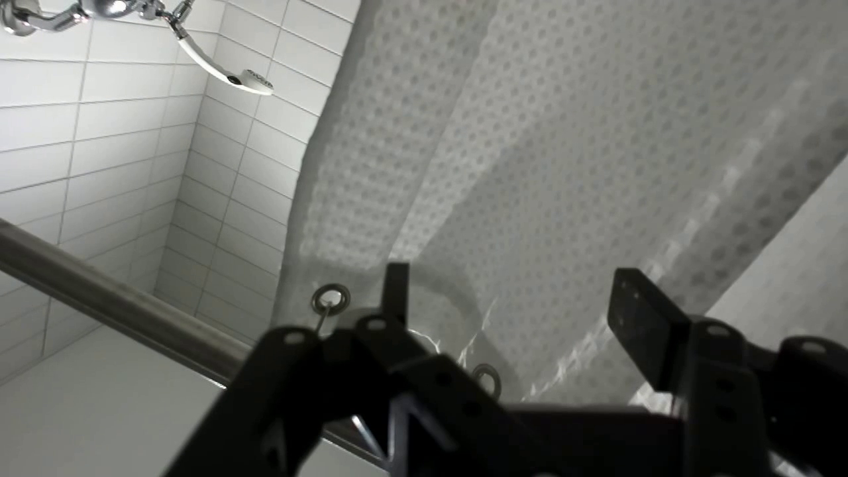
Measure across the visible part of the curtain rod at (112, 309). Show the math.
Real size ≈ 2.5 cm
Edges: (105, 324), (125, 283)
Size in the image = √((125 − 105)² + (324 − 283)²) = 46 px
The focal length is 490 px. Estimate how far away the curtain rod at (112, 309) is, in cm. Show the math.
Distance from the camera = focal length × real size ÷ size in the image = 490 × 2.5 ÷ 46 = 26.6 cm
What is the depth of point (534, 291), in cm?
23.1
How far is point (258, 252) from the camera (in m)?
1.307
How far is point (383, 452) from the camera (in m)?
0.107
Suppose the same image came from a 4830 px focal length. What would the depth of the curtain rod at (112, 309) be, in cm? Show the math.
Distance from the camera = focal length × real size ÷ size in the image = 4830 × 2.5 ÷ 46 = 262.5 cm
